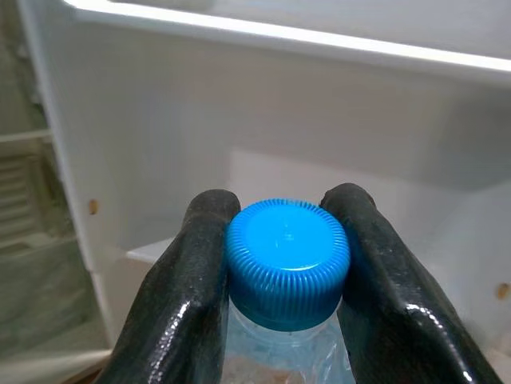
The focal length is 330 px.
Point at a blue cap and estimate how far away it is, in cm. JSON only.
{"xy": [288, 251], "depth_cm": 7.0}
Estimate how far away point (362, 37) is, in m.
0.21
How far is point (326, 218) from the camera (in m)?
0.08
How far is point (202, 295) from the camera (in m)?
0.06
